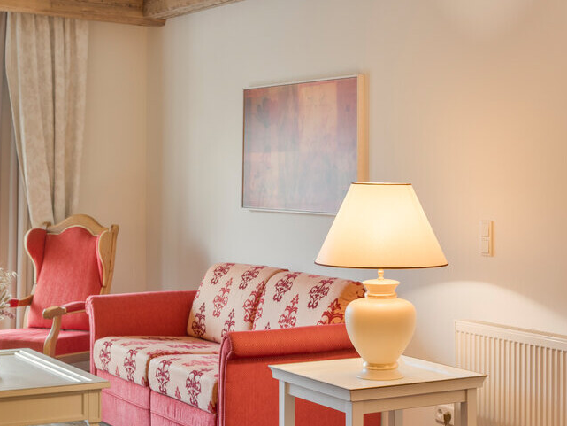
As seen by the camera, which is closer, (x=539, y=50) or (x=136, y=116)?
(x=539, y=50)

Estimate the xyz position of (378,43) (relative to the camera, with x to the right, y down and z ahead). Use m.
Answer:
(0.44, -0.77, 5.16)

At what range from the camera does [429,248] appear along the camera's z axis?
3982 millimetres

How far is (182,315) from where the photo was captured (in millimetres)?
6114

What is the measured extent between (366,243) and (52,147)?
351 cm

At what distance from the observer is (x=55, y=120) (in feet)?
22.8

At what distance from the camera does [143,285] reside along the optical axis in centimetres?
740

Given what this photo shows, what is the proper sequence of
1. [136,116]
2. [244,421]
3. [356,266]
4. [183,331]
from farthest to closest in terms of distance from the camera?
[136,116] → [183,331] → [244,421] → [356,266]

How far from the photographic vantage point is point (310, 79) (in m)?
5.64

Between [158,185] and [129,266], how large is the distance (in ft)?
1.86

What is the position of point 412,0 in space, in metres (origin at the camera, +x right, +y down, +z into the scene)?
(0.57, -0.93, 4.92)

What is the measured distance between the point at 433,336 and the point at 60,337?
223 centimetres

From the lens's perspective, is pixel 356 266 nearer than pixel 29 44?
Yes

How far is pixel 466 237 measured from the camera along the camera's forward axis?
4630mm

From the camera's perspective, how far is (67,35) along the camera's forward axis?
696 centimetres

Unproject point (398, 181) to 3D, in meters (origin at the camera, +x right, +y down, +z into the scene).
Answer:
(0.52, -0.14, 5.05)

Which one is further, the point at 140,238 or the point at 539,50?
the point at 140,238

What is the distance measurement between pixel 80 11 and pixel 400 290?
9.70ft

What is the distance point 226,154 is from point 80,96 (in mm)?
1158

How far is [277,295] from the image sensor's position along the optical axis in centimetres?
537

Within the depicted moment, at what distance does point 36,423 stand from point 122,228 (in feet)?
9.98

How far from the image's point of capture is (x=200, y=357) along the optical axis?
16.8ft

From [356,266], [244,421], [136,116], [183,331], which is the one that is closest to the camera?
[356,266]
